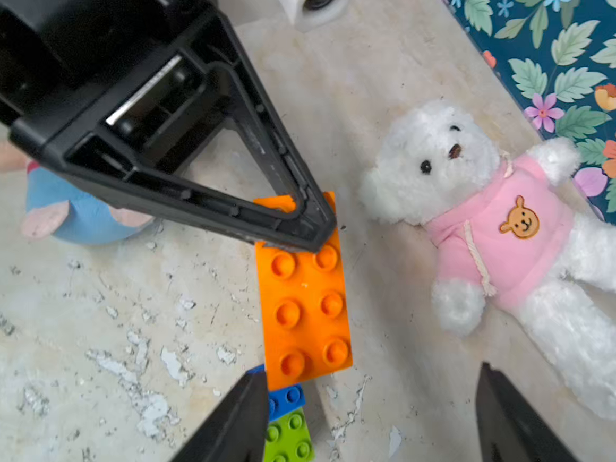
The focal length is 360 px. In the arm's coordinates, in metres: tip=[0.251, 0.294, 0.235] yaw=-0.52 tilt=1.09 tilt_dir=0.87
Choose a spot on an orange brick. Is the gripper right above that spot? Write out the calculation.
Orange brick: pixel (305, 313)
Going straight down, the gripper lands at: (264, 425)
Offset right in the image ≈ -0.012 m (measured parallel to the ground, though from here the point appears right of the landing spot)
Offset up in the image ≈ 0.025 m
Image right, in the arm's axes = (cos(yaw), sin(yaw)) = (cos(-0.52), sin(-0.52)) = (0.868, -0.497)
Image up, in the arm's axes = (-sin(yaw), cos(yaw)) = (0.497, 0.868)
Move = offset right * image right + offset up * image up = -0.012 * (0.868, -0.497) + 0.025 * (0.497, 0.868) = (0.002, 0.028) m
Goal = tip + move = (0.251, 0.294) + (0.002, 0.028) = (0.253, 0.322) m
Length of the move = sqrt(0.002^2 + 0.028^2) = 0.028 m
Lined up (within 0.02 m)? 0.028 >= 0.02, so no
